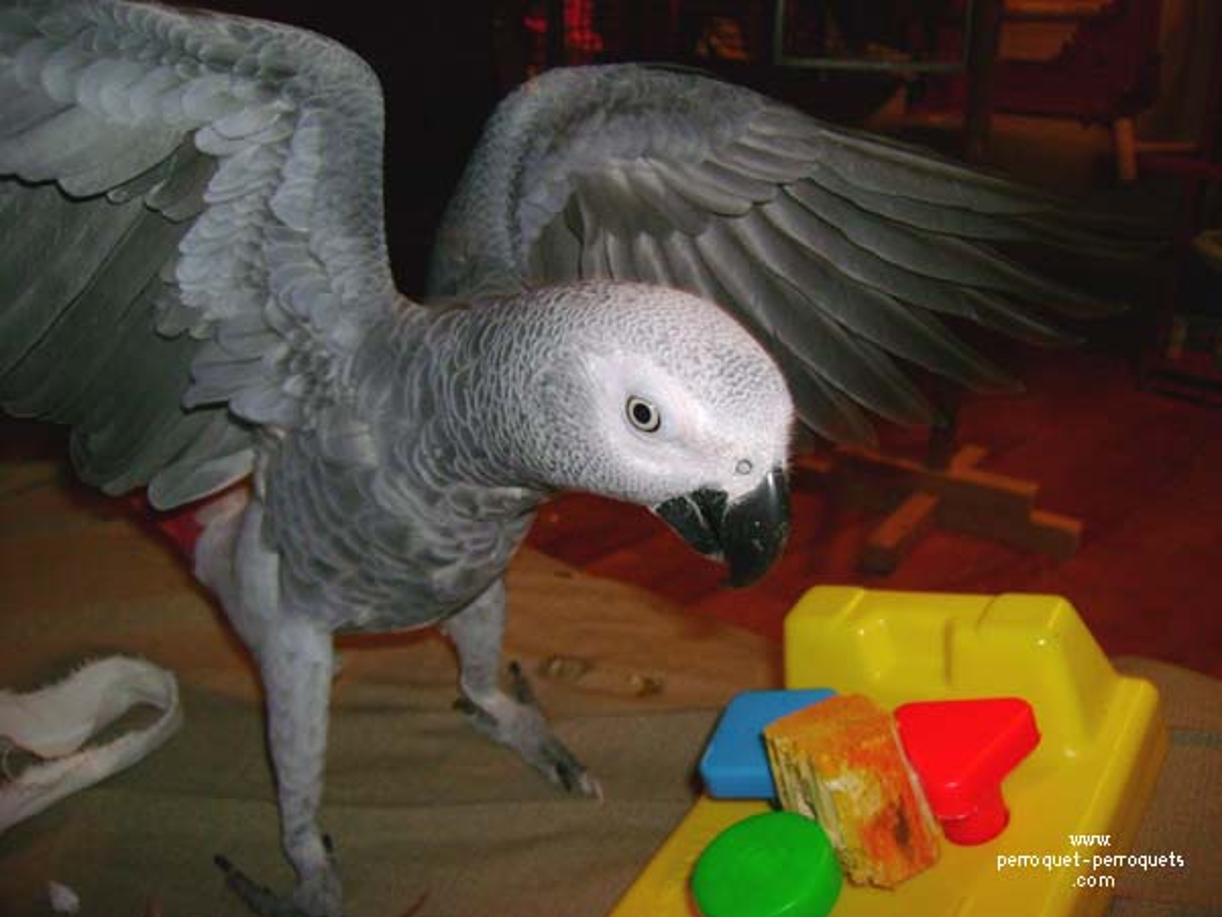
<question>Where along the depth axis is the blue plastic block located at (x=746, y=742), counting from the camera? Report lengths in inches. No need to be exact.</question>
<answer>16 inches, roughly.</answer>
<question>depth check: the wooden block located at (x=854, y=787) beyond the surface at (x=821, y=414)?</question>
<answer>Nope</answer>
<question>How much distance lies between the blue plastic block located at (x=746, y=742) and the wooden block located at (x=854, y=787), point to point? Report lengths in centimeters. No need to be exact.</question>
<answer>That's roughly 5 centimeters.</answer>
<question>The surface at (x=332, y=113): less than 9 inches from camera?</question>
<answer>Nope</answer>
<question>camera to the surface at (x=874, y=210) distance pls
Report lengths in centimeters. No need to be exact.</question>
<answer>Maybe 45 centimeters.</answer>
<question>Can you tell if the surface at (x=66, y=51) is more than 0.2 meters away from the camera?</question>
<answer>Yep</answer>
